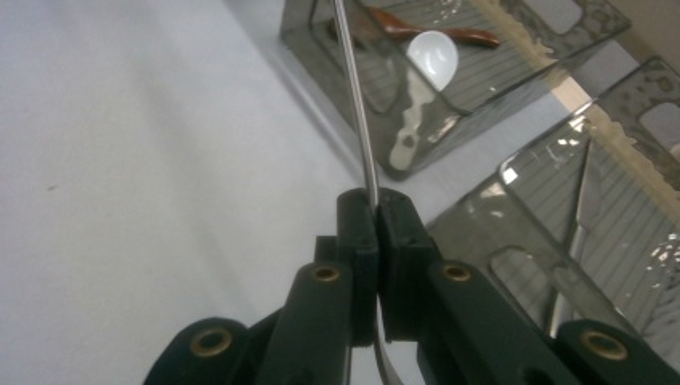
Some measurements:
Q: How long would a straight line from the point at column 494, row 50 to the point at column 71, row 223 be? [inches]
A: 15
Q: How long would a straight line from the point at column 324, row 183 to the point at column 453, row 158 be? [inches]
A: 4
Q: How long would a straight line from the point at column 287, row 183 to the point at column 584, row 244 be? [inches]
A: 9
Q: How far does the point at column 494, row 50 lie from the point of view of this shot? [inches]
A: 14
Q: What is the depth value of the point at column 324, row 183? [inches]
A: 9
